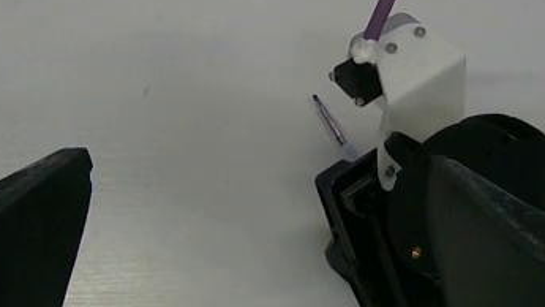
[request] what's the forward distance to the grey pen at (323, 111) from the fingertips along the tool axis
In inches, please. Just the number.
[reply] 8.0
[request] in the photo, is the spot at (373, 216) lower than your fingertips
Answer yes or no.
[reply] yes
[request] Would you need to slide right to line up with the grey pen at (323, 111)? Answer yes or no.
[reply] yes
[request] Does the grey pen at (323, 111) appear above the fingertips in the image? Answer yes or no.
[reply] yes
